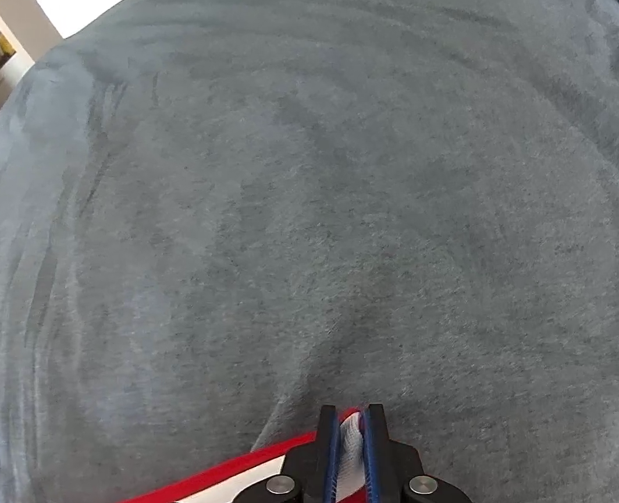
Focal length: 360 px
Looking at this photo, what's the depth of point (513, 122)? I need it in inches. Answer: Around 6.9 in.
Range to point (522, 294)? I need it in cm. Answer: Its depth is about 13.0 cm.
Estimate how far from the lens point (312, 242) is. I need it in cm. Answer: About 16.6 cm from the camera.
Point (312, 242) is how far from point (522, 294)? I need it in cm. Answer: Best guess: 9.6 cm.
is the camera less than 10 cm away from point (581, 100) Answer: no
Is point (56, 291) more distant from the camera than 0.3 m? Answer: no
